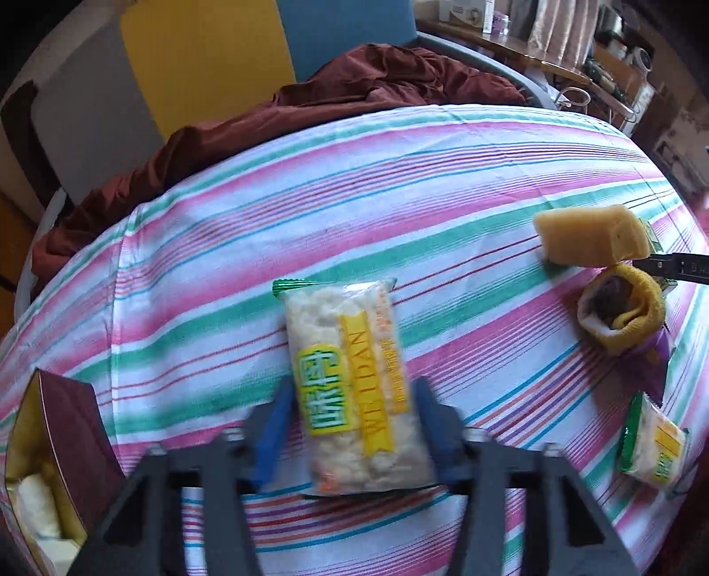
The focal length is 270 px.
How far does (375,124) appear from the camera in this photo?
23.3 centimetres

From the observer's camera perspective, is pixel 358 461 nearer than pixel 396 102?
Yes

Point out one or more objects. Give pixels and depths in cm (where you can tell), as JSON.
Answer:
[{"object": "rolled yellow sock", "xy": [625, 315]}, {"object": "clear snack packet", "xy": [349, 363]}, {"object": "striped cloth", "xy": [399, 178], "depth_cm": 19.9}, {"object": "maroon blanket", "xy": [355, 93]}, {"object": "open dark red box", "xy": [67, 426]}, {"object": "yellow sponge", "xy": [589, 238]}]

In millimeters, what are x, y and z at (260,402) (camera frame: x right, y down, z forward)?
(-52, 52, 139)

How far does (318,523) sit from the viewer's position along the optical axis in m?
0.114

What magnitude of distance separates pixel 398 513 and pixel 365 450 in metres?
0.057

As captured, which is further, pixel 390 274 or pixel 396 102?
pixel 396 102

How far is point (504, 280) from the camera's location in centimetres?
16.1

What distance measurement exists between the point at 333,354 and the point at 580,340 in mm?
173

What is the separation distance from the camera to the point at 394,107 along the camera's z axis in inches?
9.72

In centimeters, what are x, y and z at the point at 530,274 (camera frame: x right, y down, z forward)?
(12.6, -2.5, 16.2)

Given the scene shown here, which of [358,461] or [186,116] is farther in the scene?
[186,116]

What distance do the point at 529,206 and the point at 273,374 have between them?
236mm

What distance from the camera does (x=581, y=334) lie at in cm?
14.3

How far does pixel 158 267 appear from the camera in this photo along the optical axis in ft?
0.595

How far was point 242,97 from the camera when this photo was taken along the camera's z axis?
1.694 ft

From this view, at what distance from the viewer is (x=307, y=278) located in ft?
0.548

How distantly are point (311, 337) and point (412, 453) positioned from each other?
0.211 feet
